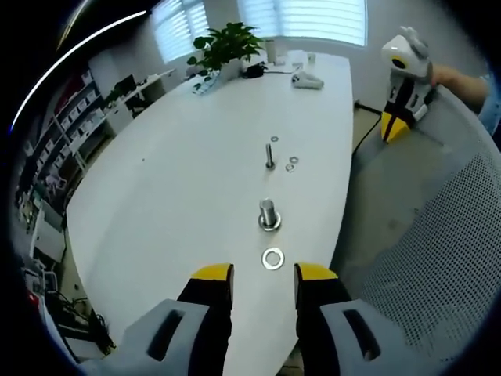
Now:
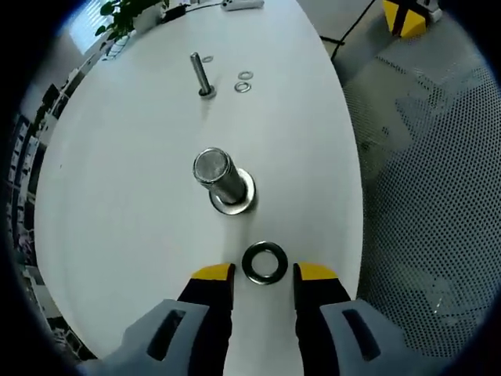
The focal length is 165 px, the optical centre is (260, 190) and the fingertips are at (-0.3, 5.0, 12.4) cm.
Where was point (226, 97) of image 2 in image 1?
[280, 172]
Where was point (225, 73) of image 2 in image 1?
[282, 154]
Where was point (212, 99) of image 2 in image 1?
[272, 170]
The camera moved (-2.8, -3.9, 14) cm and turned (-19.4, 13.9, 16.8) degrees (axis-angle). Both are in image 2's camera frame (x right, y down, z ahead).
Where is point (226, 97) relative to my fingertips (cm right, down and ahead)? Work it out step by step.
Same point in image 1: (280, 172)
Lens distortion: too large to triangulate
Depth ≈ 16.5 cm
Right of the camera ≈ -3.9 cm
Down from the camera ≈ -10.6 cm
From the fingertips = (right, down, depth) - fingertips = (-3.9, -10.6, 16.5) - (-0.3, 5.0, 12.4) = (-3.6, -15.6, 4.1) cm
Between the fingers? no
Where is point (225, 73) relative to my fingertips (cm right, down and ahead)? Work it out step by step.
Same point in image 1: (282, 154)
Lens distortion: too large to triangulate
Depth ≈ 17.7 cm
Right of the camera ≈ -4.8 cm
Down from the camera ≈ -15.7 cm
From the fingertips = (right, down, depth) - fingertips = (-4.8, -15.7, 17.7) - (-0.3, 5.0, 12.4) = (-4.5, -20.7, 5.3) cm
Between the fingers? no
